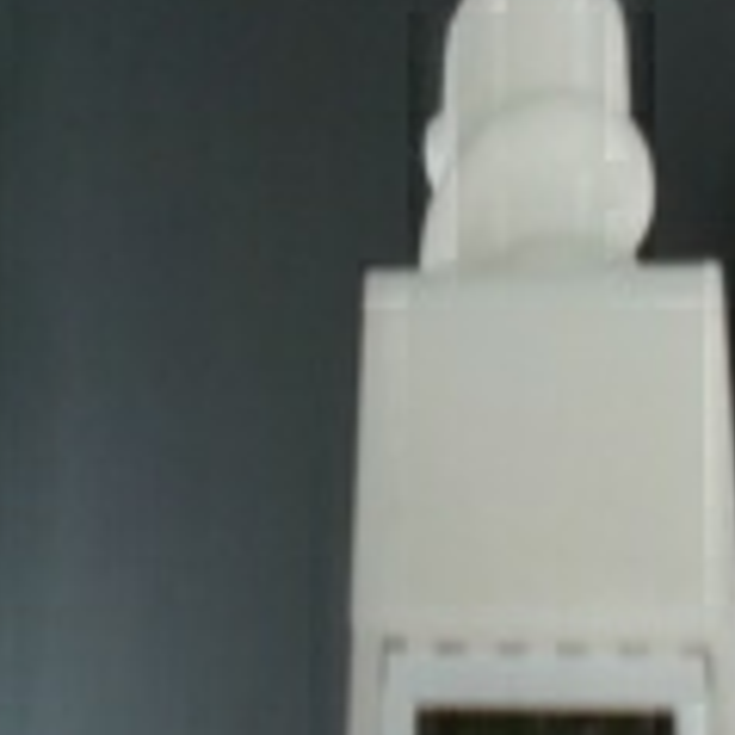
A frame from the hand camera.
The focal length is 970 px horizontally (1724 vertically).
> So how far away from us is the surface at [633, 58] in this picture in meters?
0.184 m.
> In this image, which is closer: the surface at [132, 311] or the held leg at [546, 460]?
The held leg at [546, 460].
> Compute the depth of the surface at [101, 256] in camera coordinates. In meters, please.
0.186 m.
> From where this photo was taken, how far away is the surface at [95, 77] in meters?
0.185 m.
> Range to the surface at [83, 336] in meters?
0.187 m.
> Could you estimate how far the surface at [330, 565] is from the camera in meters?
0.190 m.
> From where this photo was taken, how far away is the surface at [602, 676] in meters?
0.070 m.
